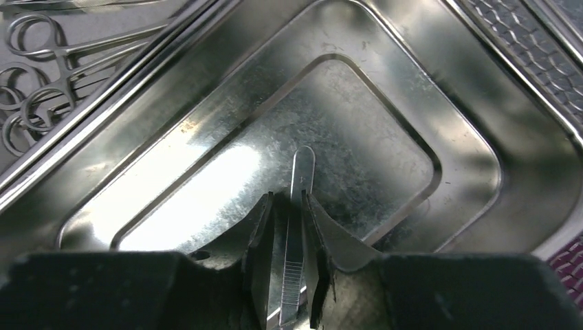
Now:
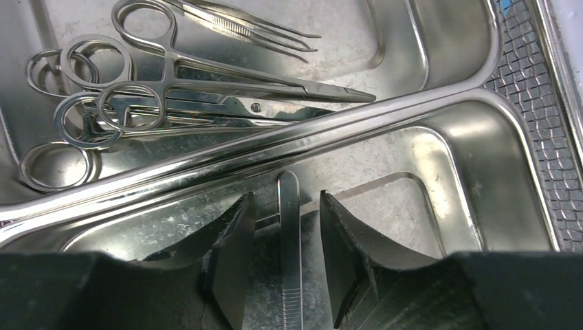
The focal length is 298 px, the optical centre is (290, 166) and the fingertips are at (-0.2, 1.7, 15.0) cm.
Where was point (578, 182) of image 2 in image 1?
out of view
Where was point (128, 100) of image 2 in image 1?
[46, 105]
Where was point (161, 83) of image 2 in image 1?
[61, 80]
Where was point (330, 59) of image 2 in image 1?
out of view
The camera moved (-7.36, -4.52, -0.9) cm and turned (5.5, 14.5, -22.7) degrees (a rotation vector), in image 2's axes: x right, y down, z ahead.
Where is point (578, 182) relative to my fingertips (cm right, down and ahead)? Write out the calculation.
Same point in image 1: out of view, so can't triangulate
Depth by eye ≈ 13.2 cm
Right of the camera = (x - centre x) * depth / focal length = (578 - 290) * 13.2 / 298 = 12.8 cm
Down from the camera = (y - centre y) * depth / focal length = (182 - 166) * 13.2 / 298 = 0.7 cm
From the fingertips = (right, down, depth) - fingertips = (12.8, 0.7, 13.2) - (-0.2, 1.7, 15.0) = (13.0, -1.0, -1.8) cm
Between the fingers? no
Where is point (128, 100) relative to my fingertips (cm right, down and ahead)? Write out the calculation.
Same point in image 1: (46, 105)
Lens distortion: small
Corrected for the turn = (46, 105) rotated by (-5.5, -14.5, 22.7) degrees = (-48, -6)
Shift in x = -48 - 128 = -176 px
Pixels from centre = -48 - 290 = -338 px
Depth = (focal length * move right - pixels from centre * move ahead) / shift = (298 * (-7.36) - (-338) * (-0.9)) / (-176) = (-2193.28 - 304.2) / (-176) = -2497.48 / (-176) = 14.2 cm
Right of the camera = (x - centre x) * depth / focal length = (128 - 290) * 14.2 / 298 = -7.7 cm
Down from the camera = (y - centre y) * depth / focal length = (100 - 166) * 14.2 / 298 = -3.1 cm
From the fingertips = (right, down, depth) - fingertips = (-7.7, -3.1, 14.2) - (-0.2, 1.7, 15.0) = (-7.5, -4.8, -0.8) cm
Between the fingers? no
